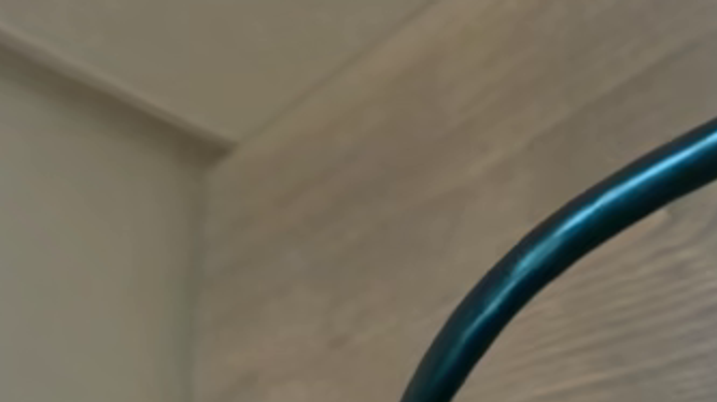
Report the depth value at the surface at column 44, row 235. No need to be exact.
653 mm

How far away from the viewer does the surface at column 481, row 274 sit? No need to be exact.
444 mm

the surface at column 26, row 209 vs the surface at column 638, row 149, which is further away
the surface at column 26, row 209

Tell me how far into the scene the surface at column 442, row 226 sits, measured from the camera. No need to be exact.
485 mm

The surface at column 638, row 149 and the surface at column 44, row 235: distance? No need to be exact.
520 mm

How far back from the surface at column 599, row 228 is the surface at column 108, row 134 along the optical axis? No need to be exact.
671 mm

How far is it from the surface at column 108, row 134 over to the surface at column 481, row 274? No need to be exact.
470 mm

